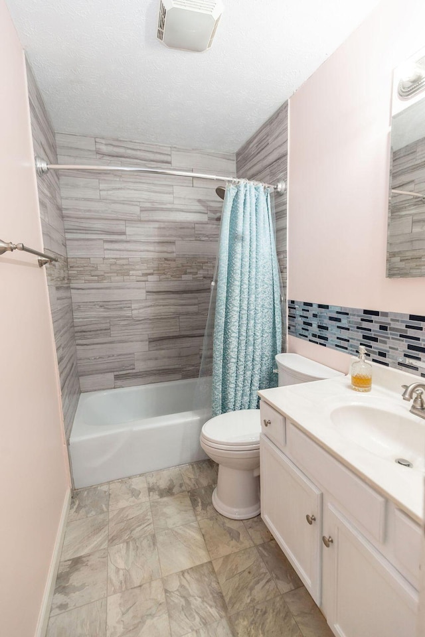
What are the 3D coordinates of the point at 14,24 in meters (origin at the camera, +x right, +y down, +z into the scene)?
(-0.85, -1.26, 1.28)

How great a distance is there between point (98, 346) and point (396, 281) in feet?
7.08

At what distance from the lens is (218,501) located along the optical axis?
66.9 inches

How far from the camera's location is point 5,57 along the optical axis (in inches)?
46.3

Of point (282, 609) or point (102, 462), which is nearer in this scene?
point (282, 609)

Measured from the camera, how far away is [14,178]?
1.21m

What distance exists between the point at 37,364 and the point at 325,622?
1.55 metres

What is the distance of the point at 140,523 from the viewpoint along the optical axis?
63.6 inches

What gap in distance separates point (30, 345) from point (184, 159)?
2.00 metres

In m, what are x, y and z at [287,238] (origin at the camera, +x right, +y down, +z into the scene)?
(0.49, -0.52, 1.96)

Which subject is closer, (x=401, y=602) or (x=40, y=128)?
(x=401, y=602)

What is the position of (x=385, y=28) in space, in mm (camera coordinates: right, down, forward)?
(707, -1188, 1222)

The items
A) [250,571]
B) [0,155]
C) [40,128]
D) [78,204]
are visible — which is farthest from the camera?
[78,204]

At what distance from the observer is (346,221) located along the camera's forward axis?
4.86ft

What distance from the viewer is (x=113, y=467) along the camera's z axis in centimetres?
194

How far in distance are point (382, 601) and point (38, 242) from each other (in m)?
1.89

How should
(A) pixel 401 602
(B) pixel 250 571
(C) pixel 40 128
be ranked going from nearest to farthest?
(A) pixel 401 602
(B) pixel 250 571
(C) pixel 40 128

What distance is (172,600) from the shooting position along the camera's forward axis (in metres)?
1.23

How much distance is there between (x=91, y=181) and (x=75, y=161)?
0.55 feet

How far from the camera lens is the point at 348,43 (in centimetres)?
139

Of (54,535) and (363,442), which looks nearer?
(363,442)

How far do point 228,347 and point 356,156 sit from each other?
121cm

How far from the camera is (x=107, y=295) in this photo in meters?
2.46
